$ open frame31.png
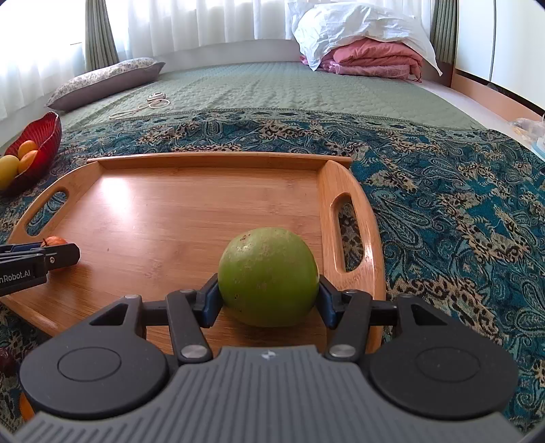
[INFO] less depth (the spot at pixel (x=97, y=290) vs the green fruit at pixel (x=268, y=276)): The green fruit at pixel (x=268, y=276).
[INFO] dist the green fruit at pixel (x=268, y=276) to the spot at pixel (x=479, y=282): 19.8 cm.
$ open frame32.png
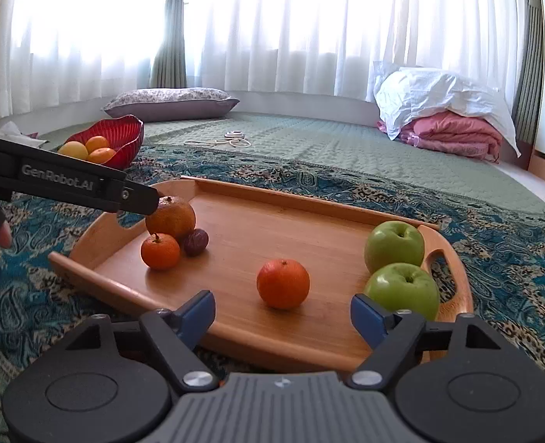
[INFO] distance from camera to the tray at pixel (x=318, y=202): 37.7 cm.
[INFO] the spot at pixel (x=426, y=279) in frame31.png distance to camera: 17.1 cm.
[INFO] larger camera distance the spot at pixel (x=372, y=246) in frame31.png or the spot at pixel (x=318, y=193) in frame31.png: The spot at pixel (x=318, y=193) in frame31.png.
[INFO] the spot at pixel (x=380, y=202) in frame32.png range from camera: 45.0 cm.
